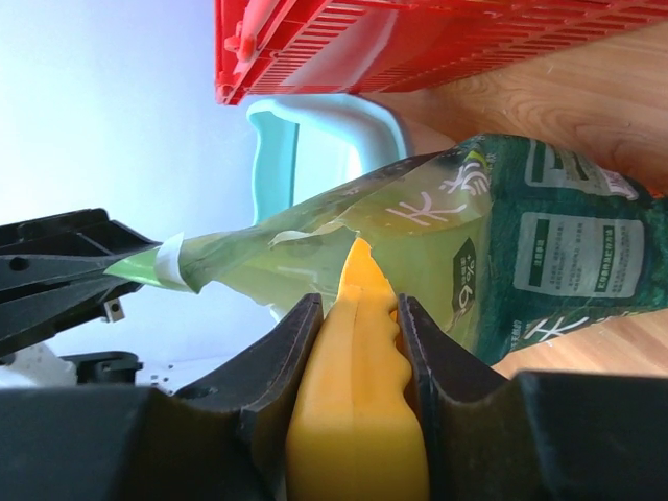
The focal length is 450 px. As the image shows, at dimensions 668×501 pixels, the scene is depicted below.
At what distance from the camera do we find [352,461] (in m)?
0.07

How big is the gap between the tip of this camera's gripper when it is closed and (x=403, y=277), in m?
0.04

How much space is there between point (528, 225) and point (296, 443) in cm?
18.3

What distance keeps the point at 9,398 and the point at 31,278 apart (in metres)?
0.26

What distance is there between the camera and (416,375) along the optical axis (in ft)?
0.27

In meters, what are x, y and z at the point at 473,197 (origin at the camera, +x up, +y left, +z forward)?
(0.025, -0.066, 0.207)

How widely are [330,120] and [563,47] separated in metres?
0.24

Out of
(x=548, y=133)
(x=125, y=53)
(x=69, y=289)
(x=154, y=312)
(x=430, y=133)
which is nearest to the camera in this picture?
(x=69, y=289)

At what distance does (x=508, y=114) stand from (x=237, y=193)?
1.831 feet

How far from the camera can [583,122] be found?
31.7 cm

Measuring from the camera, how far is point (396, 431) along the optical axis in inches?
2.81

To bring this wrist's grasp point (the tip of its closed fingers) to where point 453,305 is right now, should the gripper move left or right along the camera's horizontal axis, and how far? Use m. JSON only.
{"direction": "right", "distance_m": 0.052}

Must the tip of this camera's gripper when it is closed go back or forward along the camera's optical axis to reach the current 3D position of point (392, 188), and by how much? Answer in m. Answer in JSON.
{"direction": "forward", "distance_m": 0.065}

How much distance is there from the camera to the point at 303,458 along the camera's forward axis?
7.2cm

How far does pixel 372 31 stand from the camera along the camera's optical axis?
25.3cm

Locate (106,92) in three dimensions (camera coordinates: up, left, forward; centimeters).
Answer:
(24.5, 35.1, 70.8)

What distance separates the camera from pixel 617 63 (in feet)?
0.95

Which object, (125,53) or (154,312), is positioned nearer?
(125,53)

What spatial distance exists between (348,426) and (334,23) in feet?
0.69

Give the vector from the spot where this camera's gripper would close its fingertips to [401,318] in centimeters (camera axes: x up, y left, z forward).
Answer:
(0.0, -1.5, -3.4)

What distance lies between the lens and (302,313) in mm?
119

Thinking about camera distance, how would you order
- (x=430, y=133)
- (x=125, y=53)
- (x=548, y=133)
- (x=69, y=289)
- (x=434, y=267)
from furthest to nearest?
1. (x=125, y=53)
2. (x=430, y=133)
3. (x=548, y=133)
4. (x=69, y=289)
5. (x=434, y=267)

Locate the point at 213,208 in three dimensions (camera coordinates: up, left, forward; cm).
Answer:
(7.9, 22.2, 84.3)

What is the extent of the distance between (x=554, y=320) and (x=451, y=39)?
182 millimetres

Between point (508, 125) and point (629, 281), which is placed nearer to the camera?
point (629, 281)

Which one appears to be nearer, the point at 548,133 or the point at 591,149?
the point at 591,149

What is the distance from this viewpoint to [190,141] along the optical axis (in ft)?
2.54
